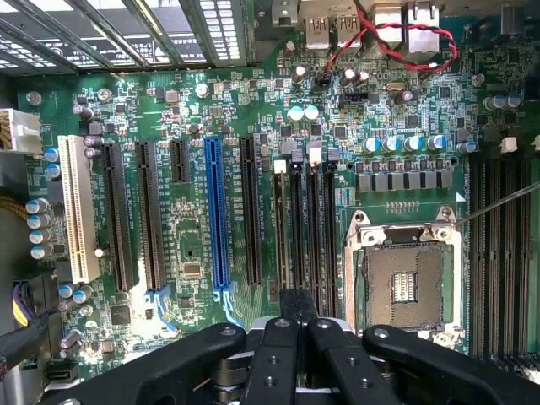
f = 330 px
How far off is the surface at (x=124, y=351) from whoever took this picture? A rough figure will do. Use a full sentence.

The photo places the surface at (x=124, y=351) at a depth of 0.21 m.

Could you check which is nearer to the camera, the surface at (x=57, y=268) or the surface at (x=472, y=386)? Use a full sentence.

Of the surface at (x=57, y=268) and the surface at (x=472, y=386), nearest the camera position is the surface at (x=472, y=386).

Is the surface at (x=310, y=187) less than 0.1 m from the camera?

no

